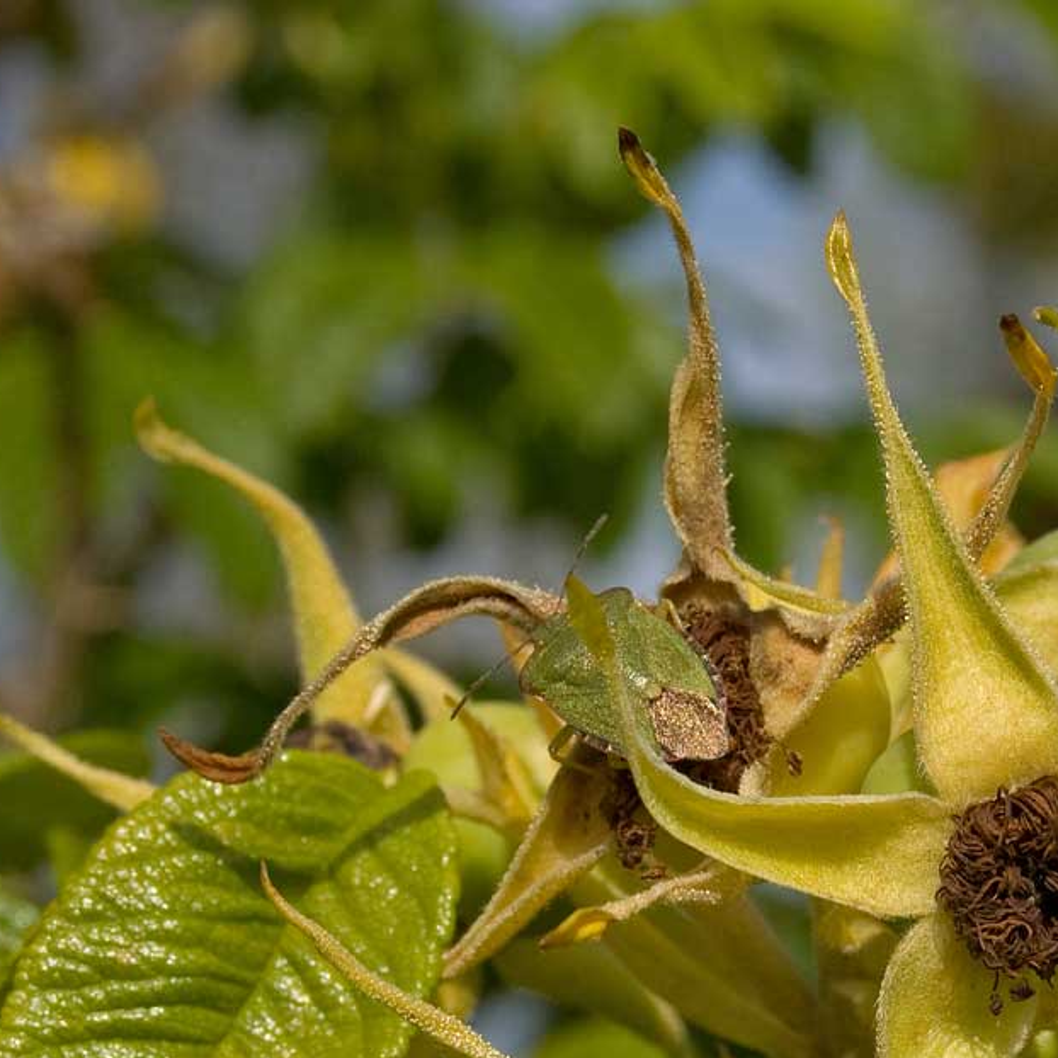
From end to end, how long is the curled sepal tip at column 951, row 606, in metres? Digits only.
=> 0.028
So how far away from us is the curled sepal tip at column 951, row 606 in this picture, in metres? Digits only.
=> 0.160
